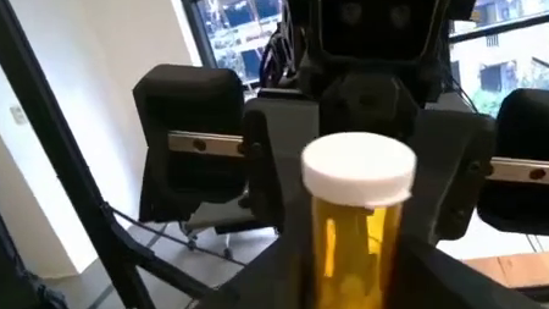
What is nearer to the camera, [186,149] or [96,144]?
[186,149]

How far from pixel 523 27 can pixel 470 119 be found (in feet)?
12.22

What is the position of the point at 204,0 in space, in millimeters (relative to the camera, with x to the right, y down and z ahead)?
(-576, -1287, 3478)

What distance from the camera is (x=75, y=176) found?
587 mm

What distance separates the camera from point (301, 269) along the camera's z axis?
0.10 m

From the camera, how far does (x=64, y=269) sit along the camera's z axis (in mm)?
2935

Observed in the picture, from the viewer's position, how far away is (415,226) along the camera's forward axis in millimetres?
118

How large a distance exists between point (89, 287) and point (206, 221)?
6.849 ft

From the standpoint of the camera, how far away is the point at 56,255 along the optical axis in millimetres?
2896

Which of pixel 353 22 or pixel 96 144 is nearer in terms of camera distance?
pixel 353 22

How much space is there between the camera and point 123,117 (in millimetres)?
3534

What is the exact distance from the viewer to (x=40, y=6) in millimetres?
3007

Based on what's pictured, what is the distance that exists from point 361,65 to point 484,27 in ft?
11.91

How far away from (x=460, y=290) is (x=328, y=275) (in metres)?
0.03

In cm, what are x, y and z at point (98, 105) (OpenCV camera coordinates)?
(-138.7, -38.1, 331.3)

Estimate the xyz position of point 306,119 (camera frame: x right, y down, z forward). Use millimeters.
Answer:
(13, -13, 152)

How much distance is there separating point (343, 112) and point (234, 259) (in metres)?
2.49

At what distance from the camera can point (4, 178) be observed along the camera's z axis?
271.5 centimetres

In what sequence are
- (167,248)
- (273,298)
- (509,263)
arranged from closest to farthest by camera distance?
1. (273,298)
2. (509,263)
3. (167,248)

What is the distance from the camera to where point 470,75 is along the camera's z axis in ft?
10.88

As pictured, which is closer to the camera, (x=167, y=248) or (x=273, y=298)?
(x=273, y=298)

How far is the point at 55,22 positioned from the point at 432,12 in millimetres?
3475

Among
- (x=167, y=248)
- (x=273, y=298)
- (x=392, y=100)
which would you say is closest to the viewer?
(x=273, y=298)
